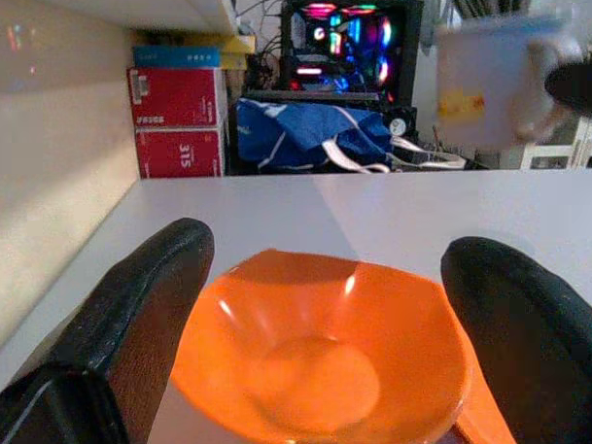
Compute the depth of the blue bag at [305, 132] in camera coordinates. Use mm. 835 mm
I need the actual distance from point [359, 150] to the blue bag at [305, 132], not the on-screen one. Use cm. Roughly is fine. 13 cm
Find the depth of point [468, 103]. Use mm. 270 mm
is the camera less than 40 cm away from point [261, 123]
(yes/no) no
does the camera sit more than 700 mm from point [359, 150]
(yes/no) yes
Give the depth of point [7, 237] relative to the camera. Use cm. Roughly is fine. 33 cm
